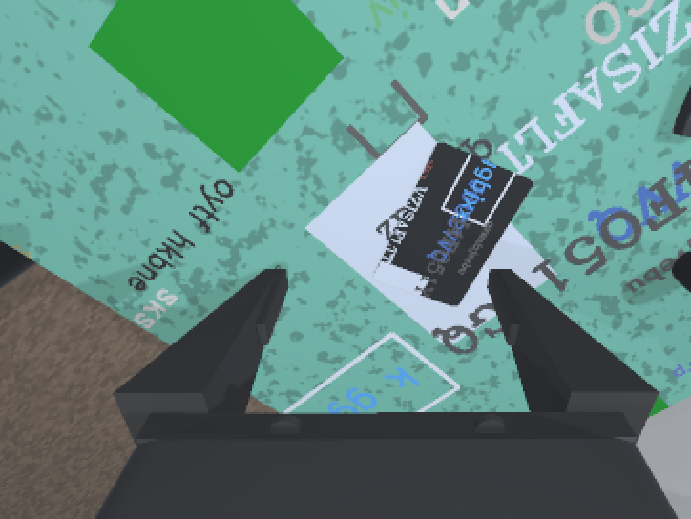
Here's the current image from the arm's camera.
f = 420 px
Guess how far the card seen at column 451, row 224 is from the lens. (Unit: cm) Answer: Approximately 21.6 cm.
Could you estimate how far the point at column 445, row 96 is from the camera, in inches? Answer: 7.2 in, roughly.
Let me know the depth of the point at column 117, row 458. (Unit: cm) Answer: Close to 172.1 cm.
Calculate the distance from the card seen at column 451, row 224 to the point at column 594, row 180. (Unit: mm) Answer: It's about 75 mm.
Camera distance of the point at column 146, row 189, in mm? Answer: Approximately 224 mm.
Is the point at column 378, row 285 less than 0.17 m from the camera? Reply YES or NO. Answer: NO
